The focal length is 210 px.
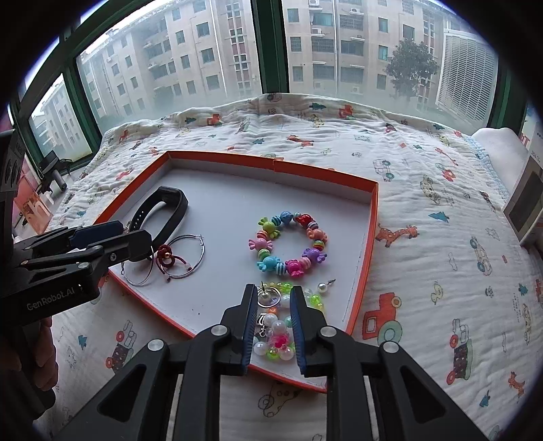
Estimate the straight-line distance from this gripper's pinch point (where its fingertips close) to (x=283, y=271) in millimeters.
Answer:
33

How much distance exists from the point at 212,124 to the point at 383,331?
461mm

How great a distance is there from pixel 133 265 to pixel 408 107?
0.589m

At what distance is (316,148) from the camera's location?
11.49 inches

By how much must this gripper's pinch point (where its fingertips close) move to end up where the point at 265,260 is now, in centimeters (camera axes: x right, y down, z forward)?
(-0.6, -1.6, 3.7)

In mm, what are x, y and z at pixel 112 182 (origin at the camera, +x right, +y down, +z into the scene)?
(-312, -102, 310)

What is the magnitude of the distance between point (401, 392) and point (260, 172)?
0.245 m

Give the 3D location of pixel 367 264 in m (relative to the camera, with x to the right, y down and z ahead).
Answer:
(0.066, 0.021, 0.134)

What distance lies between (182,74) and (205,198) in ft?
1.249

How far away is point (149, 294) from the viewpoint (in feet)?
0.540

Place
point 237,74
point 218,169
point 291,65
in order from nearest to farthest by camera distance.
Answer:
1. point 218,169
2. point 291,65
3. point 237,74

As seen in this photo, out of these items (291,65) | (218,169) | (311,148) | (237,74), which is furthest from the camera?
(237,74)

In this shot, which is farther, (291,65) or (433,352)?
(291,65)

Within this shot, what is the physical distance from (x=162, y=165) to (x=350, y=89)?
1.321ft

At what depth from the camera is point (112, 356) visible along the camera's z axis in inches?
4.87

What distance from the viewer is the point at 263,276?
168 millimetres

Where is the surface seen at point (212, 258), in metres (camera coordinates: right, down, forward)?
(-0.054, 0.022, 0.184)

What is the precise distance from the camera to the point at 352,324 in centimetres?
11.1

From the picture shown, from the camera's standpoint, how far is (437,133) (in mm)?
308

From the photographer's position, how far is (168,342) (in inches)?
5.38

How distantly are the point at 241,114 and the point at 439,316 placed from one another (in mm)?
445

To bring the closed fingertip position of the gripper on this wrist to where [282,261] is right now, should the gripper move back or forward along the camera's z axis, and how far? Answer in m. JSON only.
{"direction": "forward", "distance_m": 0.047}

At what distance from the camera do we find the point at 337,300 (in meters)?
0.148

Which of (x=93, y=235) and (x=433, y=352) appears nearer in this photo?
(x=433, y=352)

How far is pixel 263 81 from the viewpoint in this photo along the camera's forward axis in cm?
34.5

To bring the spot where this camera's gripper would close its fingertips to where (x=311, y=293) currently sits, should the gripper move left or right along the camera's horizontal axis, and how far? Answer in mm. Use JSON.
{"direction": "right", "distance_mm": 28}

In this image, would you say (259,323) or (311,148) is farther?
(311,148)
